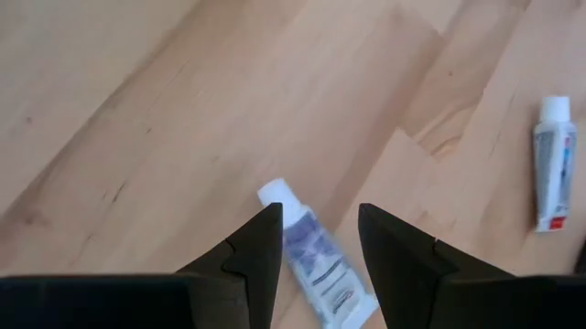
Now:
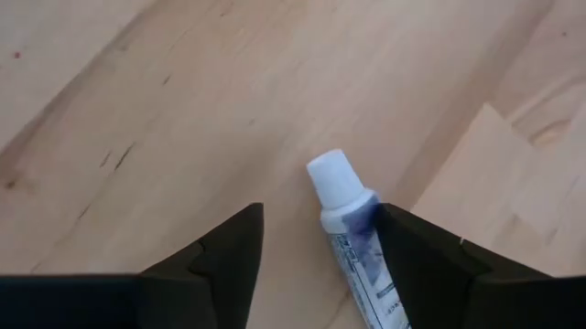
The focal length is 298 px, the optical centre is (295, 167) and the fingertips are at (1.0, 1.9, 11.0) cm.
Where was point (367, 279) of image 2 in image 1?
[304, 272]
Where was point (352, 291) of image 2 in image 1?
[298, 282]
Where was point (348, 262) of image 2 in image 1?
[290, 261]
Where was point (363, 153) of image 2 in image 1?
[304, 174]
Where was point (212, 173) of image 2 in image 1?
[189, 198]
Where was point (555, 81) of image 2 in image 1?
[447, 108]
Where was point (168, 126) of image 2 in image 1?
[153, 165]
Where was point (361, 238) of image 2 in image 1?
[297, 244]
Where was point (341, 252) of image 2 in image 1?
[286, 253]
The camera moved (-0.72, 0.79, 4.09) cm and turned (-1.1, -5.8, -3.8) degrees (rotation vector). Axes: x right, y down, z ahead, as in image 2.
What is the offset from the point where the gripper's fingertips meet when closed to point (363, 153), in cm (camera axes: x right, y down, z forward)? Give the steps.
In image 1: (304, 174)
Lens distortion: small
Without the rotation = (304, 174) rotated by (1.1, 5.8, 3.8) degrees = (334, 170)
Disparity in x = 334 − 363 = -29 px
Pixels from centre = 334 − 295 = 39 px
Depth = (focal length × move right − pixels from centre × move ahead) / disparity = (298 × (-0.72) − 39 × 4.09) / (-29) = (-214.56 − 159.51) / (-29) = -374.07 / (-29) = 12.9 cm
Right of the camera = (x − centre x) × depth / focal length = (363 − 295) × 12.9 / 298 = 2.9 cm
Down from the camera = (y − centre y) × depth / focal length = (153 − 167) × 12.9 / 298 = -0.6 cm
Offset = (right, down, depth) − fingertips = (2.9, -0.6, 12.9) − (1.0, 1.9, 11.0) = (1.9, -2.5, 1.9) cm
Is that point where the fingertips would close? no
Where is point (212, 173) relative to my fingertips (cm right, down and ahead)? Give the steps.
In image 1: (189, 198)
Lens distortion: small, but there's too little parallax to triangulate reliably
Estimated depth ≈ 11.9 cm
Right of the camera = (x − centre x) × depth / focal length = (212 − 295) × 11.9 / 298 = -3.3 cm
Down from the camera = (y − centre y) × depth / focal length = (173 − 167) × 11.9 / 298 = 0.2 cm
Offset = (right, down, depth) − fingertips = (-3.3, 0.2, 11.9) − (1.0, 1.9, 11.0) = (-4.3, -1.7, 0.9) cm
Is that point where the fingertips would close? maybe
